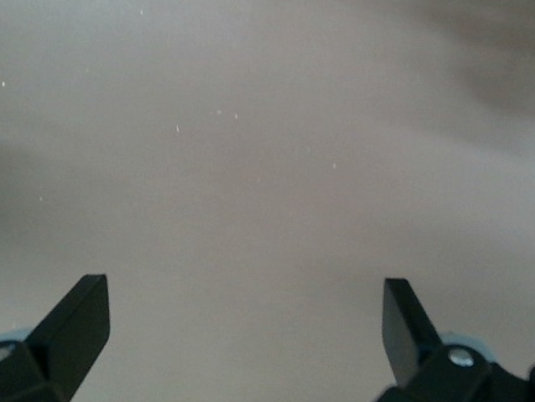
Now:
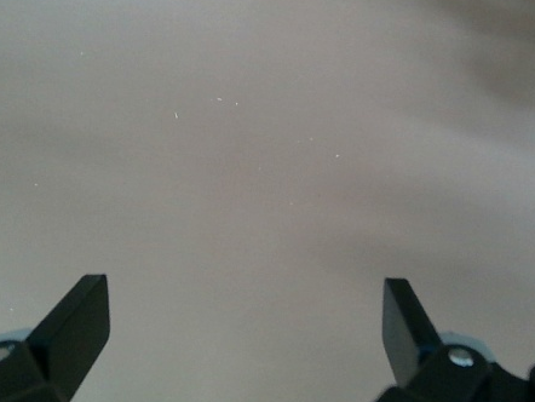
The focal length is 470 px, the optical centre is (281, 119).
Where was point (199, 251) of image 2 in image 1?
[200, 263]
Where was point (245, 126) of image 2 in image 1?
[244, 138]
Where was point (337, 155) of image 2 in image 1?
[334, 165]
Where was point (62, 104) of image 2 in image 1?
[68, 120]
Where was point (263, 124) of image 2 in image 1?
[261, 135]
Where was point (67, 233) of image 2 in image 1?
[70, 246]
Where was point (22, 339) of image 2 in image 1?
on the gripper
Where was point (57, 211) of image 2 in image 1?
[61, 225]
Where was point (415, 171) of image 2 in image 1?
[411, 179]
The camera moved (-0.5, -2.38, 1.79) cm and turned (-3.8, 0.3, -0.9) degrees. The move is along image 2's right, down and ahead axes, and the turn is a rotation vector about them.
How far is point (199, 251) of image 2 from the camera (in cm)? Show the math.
Same point in image 1: (200, 263)
Lens distortion: small
Without the rotation = (200, 263) rotated by (3.8, -0.3, 0.9) degrees = (197, 228)
Disparity in y = 228 - 251 = -23 px
Pixels from centre = 228 - 119 = 109 px
Depth = (focal length × move down - pixels from centre × move ahead) / disparity = (470 × (-2.38) - 109 × 1.79) / (-23) = (-1118.6 - 195.11) / (-23) = -1313.71 / (-23) = 57.1 cm
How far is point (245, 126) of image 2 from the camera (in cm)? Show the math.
Same point in image 1: (244, 138)
Lens distortion: small
Without the rotation = (244, 138) rotated by (3.8, -0.3, 0.9) degrees = (241, 106)
Disparity in y = 106 - 126 = -20 px
Pixels from centre = 106 - 119 = -13 px
Depth = (focal length × move down - pixels from centre × move ahead) / disparity = (470 × (-2.38) - (-13) × 1.79) / (-20) = (-1118.6 - (-23.27)) / (-20) = -1095.33 / (-20) = 54.8 cm
